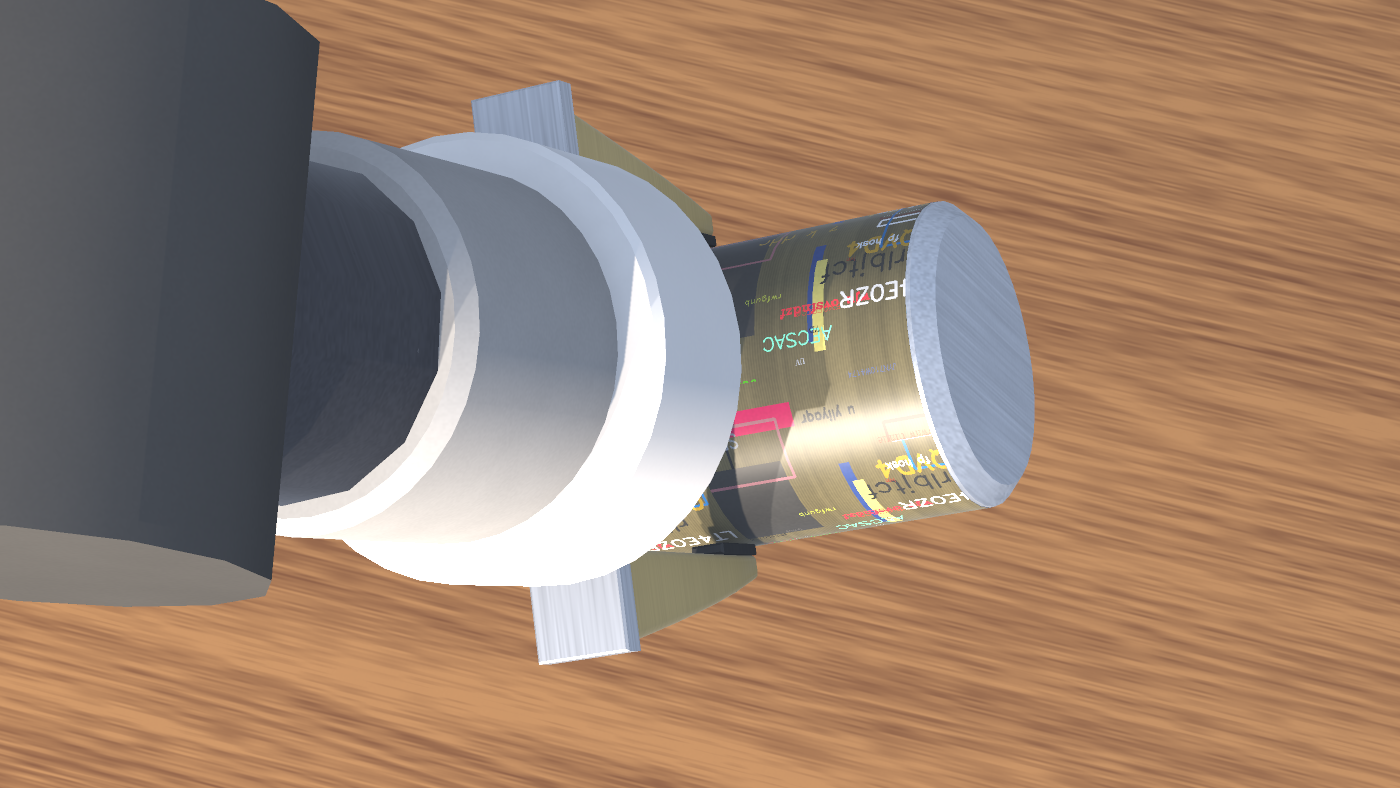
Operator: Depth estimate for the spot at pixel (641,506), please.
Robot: 0.598 m
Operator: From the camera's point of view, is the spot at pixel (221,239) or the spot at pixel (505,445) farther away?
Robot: the spot at pixel (505,445)
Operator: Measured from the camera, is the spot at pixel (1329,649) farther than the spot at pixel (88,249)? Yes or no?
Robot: yes
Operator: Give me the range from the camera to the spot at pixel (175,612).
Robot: 0.877 m
